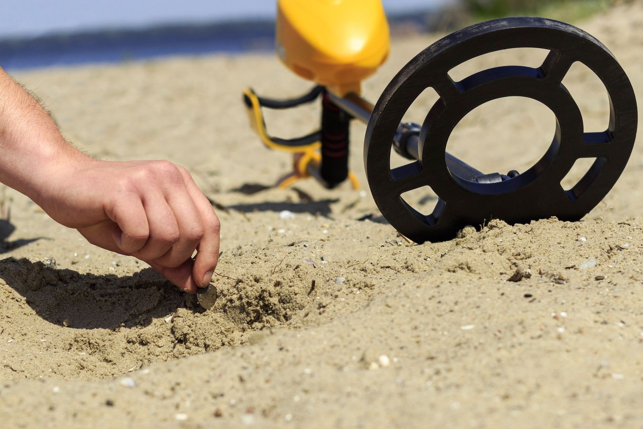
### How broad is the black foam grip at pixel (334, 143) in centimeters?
3.4

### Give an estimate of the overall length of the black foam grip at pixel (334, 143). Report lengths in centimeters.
12.0

